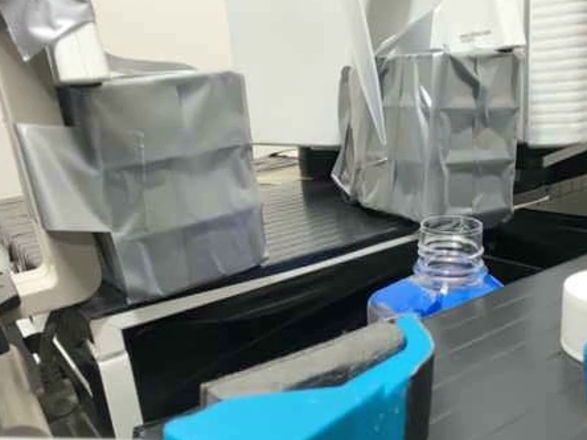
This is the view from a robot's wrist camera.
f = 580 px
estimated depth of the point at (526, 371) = 8 inches
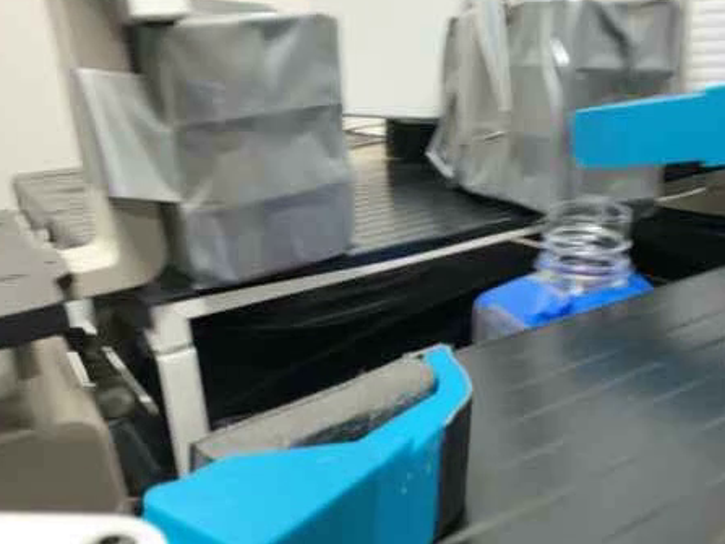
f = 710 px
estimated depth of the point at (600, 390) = 8 inches
